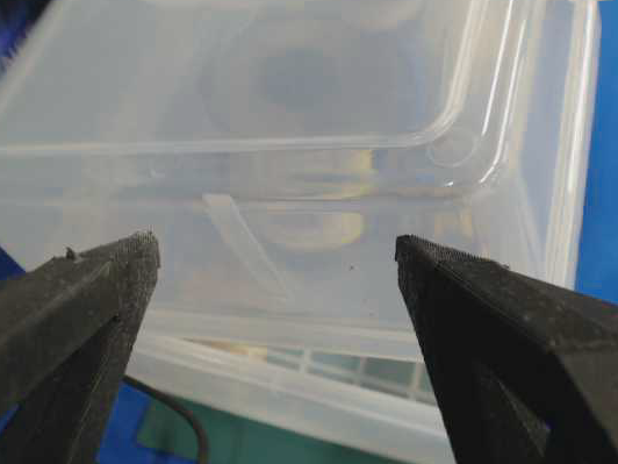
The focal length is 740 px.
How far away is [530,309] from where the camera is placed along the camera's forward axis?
0.357 feet

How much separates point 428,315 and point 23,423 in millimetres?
78

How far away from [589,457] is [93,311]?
0.079m

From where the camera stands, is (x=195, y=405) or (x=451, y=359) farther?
(x=195, y=405)

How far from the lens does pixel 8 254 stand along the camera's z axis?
0.358 metres

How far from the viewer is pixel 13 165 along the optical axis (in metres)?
0.358

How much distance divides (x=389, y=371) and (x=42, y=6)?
26.8 cm

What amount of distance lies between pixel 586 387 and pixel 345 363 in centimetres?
24.6

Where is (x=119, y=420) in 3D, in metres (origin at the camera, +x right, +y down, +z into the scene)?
(-0.082, 0.082, 0.317)

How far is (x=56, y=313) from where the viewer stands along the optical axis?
0.355ft

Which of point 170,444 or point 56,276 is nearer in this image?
point 56,276

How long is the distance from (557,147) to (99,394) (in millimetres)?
243

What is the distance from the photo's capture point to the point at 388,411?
0.823ft

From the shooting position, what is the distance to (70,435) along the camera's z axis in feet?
0.407

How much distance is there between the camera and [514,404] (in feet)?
0.425

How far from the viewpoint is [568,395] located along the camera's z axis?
9.0 cm

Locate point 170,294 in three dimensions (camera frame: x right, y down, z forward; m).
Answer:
(-0.066, 0.030, 0.352)

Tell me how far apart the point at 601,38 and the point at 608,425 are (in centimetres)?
40.6

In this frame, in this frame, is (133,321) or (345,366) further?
(345,366)

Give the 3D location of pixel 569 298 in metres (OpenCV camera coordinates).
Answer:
(0.040, 0.010, 0.115)

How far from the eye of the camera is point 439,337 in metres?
0.143
